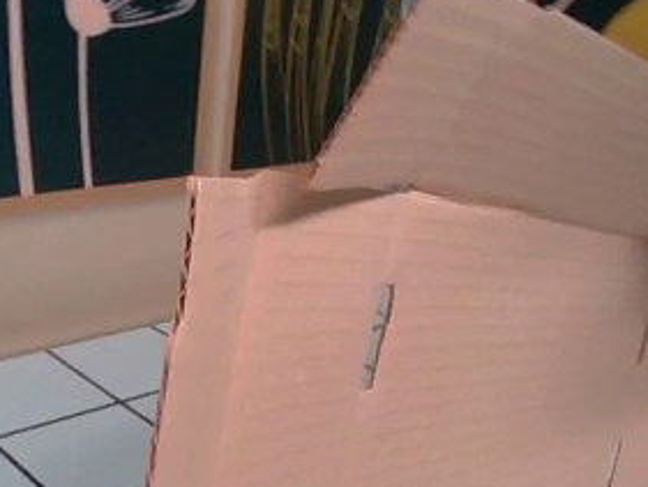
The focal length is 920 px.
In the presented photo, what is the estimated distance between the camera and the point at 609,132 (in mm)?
202

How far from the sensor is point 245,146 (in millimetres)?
822

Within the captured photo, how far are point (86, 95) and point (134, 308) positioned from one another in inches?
7.52

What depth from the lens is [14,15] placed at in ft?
2.046

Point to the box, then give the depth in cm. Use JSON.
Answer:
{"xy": [478, 398], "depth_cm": 21.1}

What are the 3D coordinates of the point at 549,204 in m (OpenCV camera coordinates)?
(0.048, -0.008, 0.209)

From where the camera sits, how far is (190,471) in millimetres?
136

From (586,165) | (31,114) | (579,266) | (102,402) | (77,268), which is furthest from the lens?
(77,268)

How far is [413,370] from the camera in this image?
0.186m

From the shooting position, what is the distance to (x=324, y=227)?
0.495 feet

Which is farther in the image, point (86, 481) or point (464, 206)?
point (86, 481)

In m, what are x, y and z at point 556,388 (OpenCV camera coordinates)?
(0.058, 0.037, 0.241)

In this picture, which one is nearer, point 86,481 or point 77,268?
point 86,481

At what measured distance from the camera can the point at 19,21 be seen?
2.059 ft

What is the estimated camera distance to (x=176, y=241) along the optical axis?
2.595 ft

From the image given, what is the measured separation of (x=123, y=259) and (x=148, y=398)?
168 mm

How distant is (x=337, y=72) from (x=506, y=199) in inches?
28.04

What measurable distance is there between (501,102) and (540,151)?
1.00 inches
